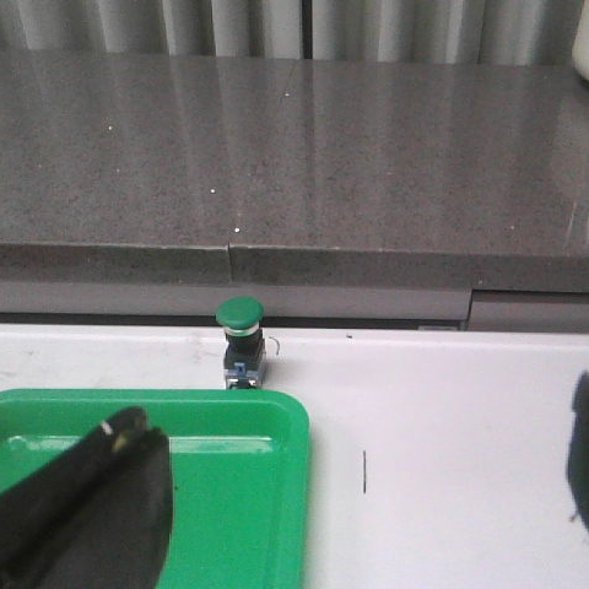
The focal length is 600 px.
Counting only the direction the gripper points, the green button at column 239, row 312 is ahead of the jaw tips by 352mm.
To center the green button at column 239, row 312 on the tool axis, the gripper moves 97mm to the left and 125mm down.
